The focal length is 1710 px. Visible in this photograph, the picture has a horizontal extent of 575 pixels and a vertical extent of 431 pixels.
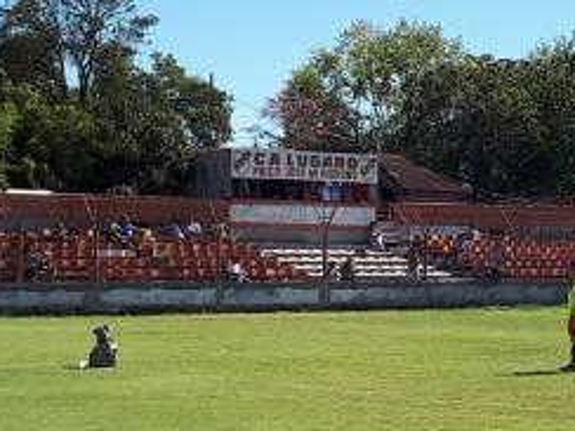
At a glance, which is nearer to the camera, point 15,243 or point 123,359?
point 123,359

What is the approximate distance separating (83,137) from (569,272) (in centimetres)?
2842

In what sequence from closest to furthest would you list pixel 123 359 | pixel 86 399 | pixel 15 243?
pixel 86 399, pixel 123 359, pixel 15 243

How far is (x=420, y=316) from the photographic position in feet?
155

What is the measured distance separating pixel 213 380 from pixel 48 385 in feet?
8.07

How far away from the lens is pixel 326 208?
5956cm

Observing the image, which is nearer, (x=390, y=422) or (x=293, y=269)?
(x=390, y=422)

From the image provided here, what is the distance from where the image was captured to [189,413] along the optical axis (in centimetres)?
1957

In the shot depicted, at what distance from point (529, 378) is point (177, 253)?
26.3 metres

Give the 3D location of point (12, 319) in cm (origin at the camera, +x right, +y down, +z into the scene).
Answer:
(-676, 254, 4311)

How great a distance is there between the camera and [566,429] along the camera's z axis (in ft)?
59.3

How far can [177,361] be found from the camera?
28.3 m

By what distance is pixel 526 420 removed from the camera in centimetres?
1904

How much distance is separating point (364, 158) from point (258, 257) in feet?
44.1

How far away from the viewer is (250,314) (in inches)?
1873

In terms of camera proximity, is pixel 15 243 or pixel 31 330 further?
pixel 15 243

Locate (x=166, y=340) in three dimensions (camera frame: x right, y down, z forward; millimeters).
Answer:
(-2396, 2469, 34454)

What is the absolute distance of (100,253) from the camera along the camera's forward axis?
48665 mm

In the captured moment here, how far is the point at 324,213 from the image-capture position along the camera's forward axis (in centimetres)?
5851

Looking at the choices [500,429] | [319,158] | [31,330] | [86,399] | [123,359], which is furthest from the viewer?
[319,158]

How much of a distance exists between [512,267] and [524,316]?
1170 cm

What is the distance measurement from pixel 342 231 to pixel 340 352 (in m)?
30.7

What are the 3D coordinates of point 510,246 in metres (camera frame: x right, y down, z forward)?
(7.67, 1.06, 58.89)
